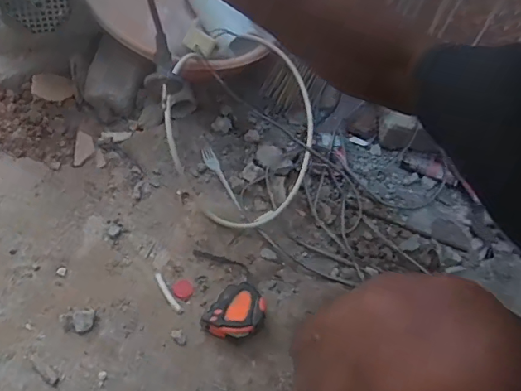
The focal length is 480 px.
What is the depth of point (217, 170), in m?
0.87
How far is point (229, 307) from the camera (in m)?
0.67
